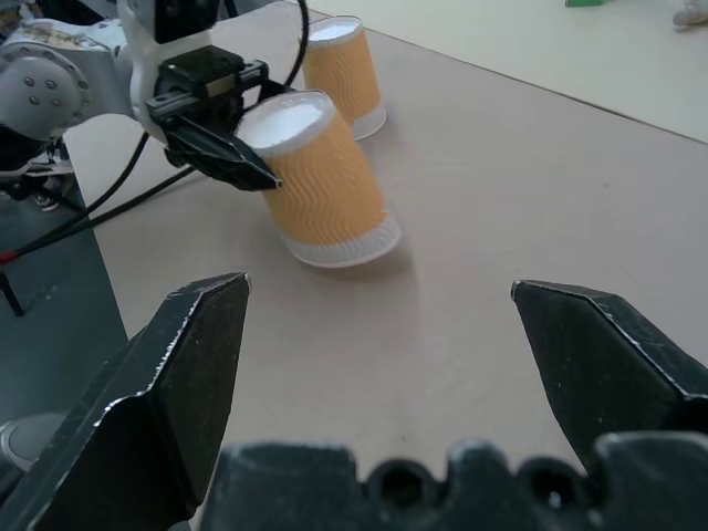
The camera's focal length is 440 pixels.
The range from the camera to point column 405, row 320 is 24.4 centimeters.
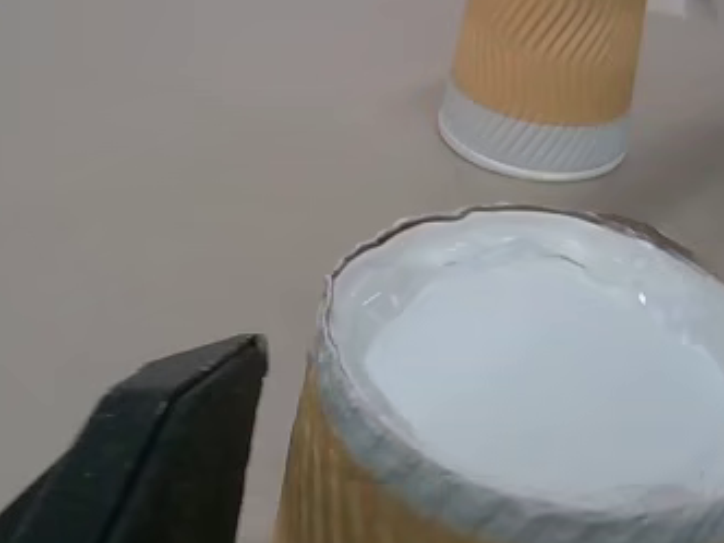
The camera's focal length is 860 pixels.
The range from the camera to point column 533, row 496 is 7.1 centimeters.
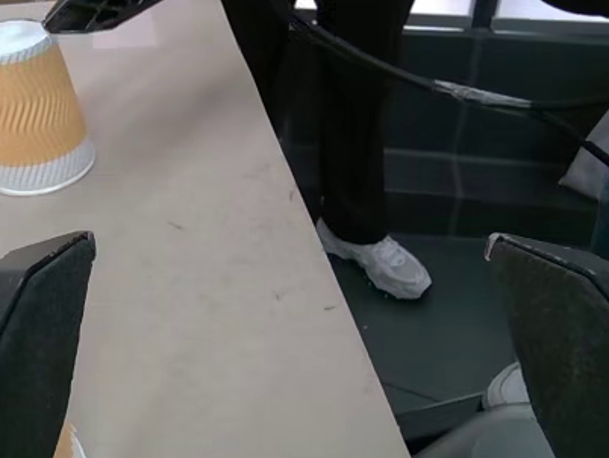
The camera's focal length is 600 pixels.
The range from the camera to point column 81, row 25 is 29.2 centimeters.
